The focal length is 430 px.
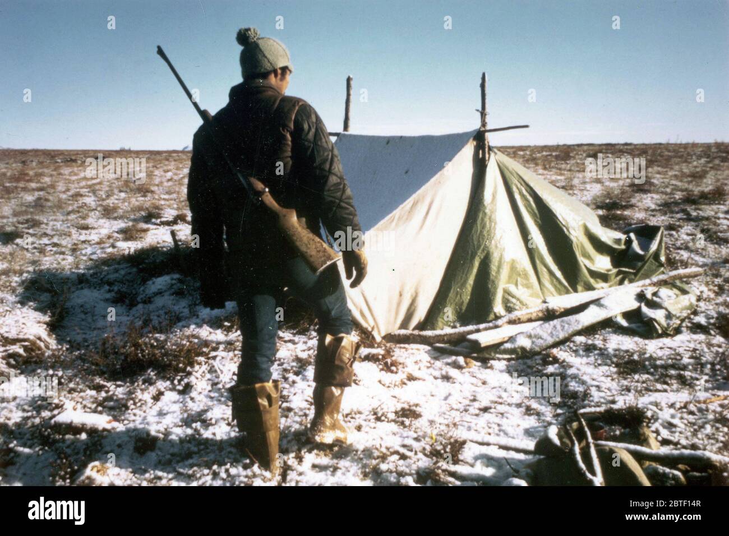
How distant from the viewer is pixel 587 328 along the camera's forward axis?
4211 millimetres

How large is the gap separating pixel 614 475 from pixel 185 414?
2647 millimetres

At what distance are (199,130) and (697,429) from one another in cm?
348

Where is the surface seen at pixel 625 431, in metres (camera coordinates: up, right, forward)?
(-1.05, 1.67, 2.77)

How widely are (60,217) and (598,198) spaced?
461 inches

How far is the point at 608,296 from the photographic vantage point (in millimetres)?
4473

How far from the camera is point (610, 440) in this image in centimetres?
271

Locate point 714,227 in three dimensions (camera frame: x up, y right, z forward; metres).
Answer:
(0.67, 5.88, 7.29)

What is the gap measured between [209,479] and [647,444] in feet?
8.12

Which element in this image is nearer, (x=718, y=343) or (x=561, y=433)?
(x=561, y=433)

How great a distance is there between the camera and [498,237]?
14.6 ft

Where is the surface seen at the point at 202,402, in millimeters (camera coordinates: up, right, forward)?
(-993, -1191, 3197)

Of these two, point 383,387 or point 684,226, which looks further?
point 684,226

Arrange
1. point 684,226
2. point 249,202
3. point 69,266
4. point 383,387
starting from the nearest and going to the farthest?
point 249,202 → point 383,387 → point 69,266 → point 684,226

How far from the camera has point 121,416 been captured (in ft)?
10.0

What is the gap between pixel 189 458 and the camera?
2588mm

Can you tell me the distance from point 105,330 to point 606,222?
8094 mm

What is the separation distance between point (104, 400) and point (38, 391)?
2.03ft

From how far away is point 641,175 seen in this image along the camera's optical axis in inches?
503

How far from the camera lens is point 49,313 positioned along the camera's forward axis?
4.72 meters

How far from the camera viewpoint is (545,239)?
482 cm

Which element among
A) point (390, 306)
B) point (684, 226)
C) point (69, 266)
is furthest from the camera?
point (684, 226)

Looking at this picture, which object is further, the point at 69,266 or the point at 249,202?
the point at 69,266
